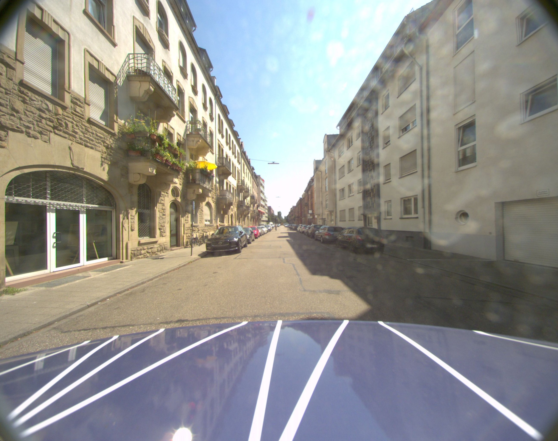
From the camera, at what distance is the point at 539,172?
6.35 m

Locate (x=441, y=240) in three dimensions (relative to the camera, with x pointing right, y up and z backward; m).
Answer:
(8.43, -0.93, -10.25)

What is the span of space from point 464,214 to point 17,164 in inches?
618

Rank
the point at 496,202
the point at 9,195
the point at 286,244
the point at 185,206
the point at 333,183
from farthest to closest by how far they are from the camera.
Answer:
the point at 333,183 → the point at 286,244 → the point at 185,206 → the point at 496,202 → the point at 9,195

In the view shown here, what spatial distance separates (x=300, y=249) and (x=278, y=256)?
283 cm

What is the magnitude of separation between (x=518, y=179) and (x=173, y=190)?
53.6 ft

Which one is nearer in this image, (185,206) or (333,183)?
(185,206)

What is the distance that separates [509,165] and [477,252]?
357 centimetres

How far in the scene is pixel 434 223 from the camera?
10646mm

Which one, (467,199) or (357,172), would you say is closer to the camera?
(467,199)

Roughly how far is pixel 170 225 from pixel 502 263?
53.6ft

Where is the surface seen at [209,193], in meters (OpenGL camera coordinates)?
(-5.83, 2.37, -16.07)

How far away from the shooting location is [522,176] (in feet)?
22.3

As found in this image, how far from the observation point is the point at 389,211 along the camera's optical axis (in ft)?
50.8

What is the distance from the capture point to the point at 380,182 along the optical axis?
15996 millimetres

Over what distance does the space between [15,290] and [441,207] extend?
16.1 m

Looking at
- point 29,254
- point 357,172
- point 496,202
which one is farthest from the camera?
point 357,172

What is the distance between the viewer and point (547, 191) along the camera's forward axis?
617cm

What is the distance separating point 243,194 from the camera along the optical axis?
3814 centimetres

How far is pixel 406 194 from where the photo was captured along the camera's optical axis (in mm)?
12954

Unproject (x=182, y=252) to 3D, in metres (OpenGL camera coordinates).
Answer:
(-6.11, -1.86, -12.32)

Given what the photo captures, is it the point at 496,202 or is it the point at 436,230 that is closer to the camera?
the point at 496,202

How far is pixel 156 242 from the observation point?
1028cm
